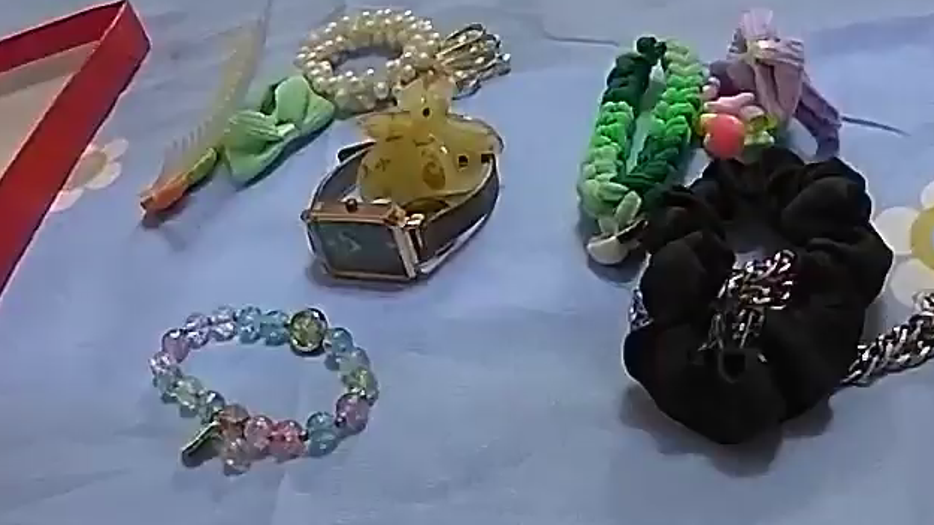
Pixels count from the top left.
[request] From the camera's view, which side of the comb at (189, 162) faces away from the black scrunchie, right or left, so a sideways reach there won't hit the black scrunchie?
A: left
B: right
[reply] A
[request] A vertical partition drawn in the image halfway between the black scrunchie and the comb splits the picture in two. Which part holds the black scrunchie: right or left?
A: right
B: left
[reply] A
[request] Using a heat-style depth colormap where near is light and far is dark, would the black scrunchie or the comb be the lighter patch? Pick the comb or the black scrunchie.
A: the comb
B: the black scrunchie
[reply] B
